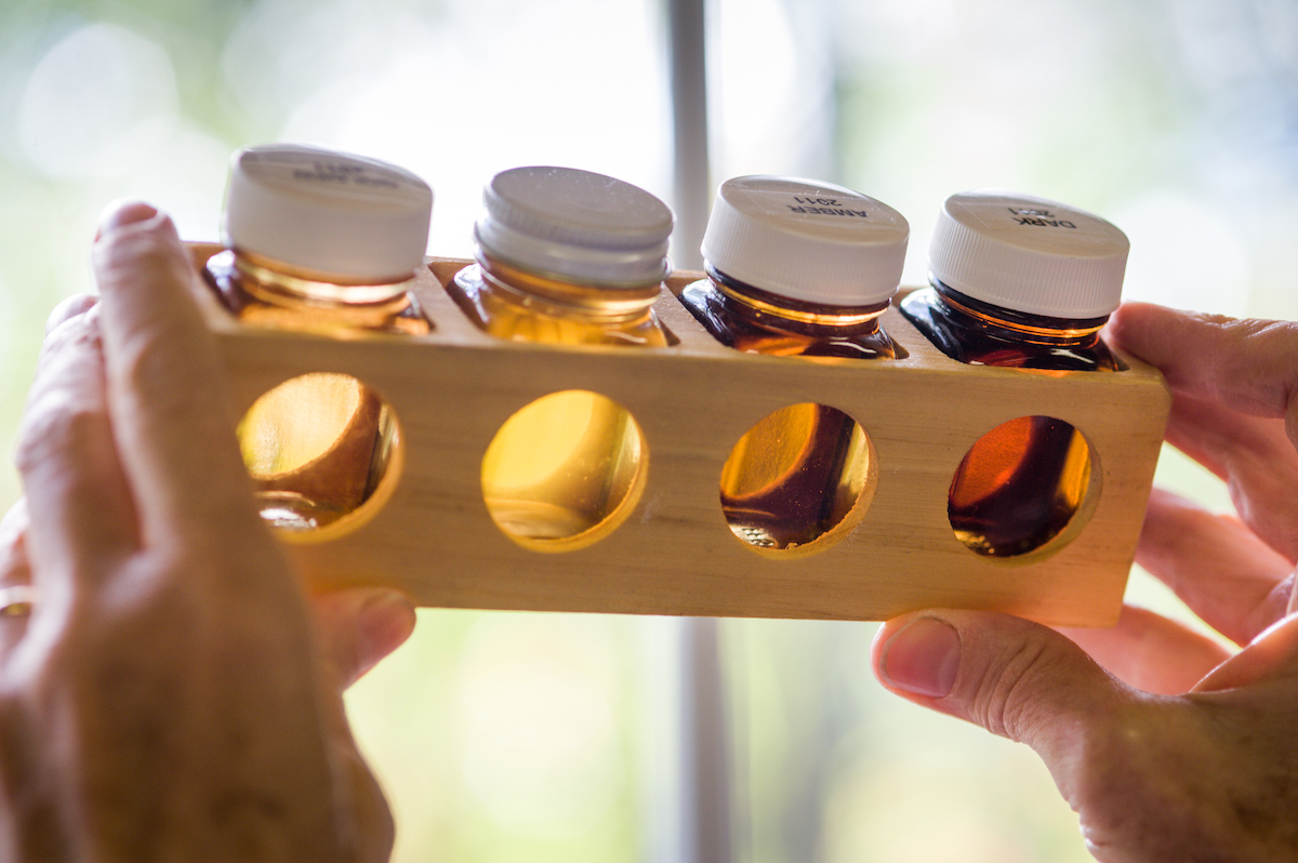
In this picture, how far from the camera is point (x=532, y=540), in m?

0.306 metres

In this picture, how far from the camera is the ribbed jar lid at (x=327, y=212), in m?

0.270 metres

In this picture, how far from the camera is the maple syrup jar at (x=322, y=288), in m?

0.279 metres

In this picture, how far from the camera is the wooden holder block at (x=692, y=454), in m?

0.297 metres

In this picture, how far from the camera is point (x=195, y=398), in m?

0.258 metres

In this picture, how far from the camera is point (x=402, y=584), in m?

0.299 metres

